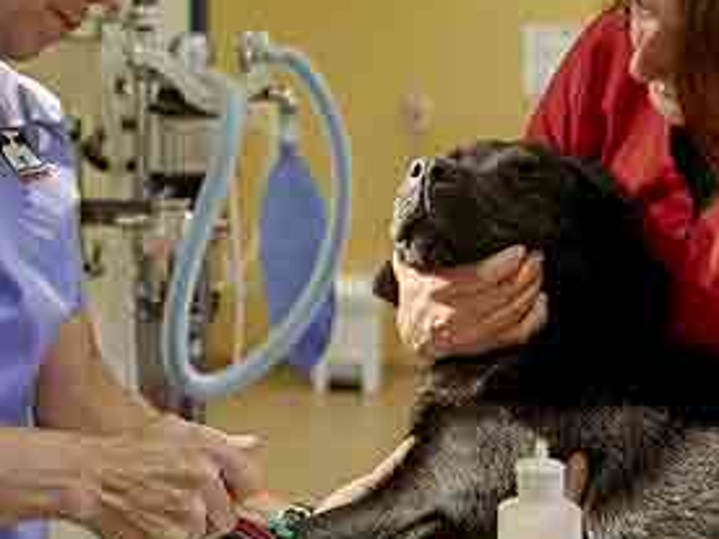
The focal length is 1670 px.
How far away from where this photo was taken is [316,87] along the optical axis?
223 cm

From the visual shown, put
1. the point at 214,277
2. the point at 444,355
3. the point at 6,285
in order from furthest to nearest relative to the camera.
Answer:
the point at 214,277 → the point at 444,355 → the point at 6,285

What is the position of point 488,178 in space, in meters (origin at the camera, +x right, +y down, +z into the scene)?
(0.09, -0.07, 1.22)

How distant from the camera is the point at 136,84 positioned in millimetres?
2484

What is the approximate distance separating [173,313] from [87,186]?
0.58 m

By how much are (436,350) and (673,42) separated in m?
0.30

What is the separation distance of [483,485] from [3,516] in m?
0.38

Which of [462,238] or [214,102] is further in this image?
[214,102]

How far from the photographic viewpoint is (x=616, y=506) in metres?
1.15

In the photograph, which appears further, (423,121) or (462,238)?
(423,121)

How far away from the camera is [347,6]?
6006 millimetres

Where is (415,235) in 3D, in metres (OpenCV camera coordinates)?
(0.04, -0.02, 1.22)

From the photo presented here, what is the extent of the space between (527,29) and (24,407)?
16.4 feet

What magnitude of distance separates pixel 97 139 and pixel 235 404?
8.69 feet

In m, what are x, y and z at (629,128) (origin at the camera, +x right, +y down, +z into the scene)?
(0.21, -0.11, 1.30)

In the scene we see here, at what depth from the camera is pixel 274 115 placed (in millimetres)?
2718

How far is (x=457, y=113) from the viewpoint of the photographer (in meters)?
5.99

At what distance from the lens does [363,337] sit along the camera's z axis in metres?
5.42

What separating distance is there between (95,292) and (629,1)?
165 cm

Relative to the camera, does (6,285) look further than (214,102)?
No

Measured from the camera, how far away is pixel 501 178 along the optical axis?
1221 mm

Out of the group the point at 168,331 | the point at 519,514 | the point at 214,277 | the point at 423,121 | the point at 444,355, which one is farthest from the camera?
the point at 423,121

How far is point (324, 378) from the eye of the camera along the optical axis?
5387 mm
